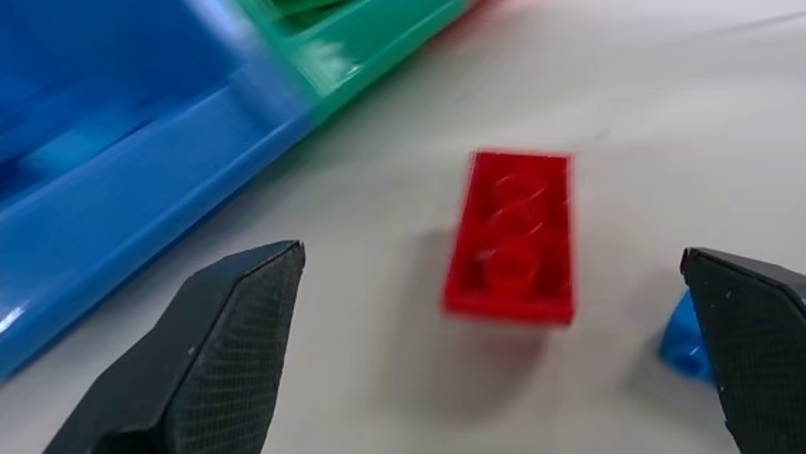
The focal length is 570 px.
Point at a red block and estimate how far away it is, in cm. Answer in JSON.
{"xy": [514, 237], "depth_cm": 15.2}
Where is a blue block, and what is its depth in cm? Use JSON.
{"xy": [684, 334], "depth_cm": 13.5}
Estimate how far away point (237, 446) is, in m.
0.07
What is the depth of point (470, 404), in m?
0.14
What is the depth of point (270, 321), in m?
0.08
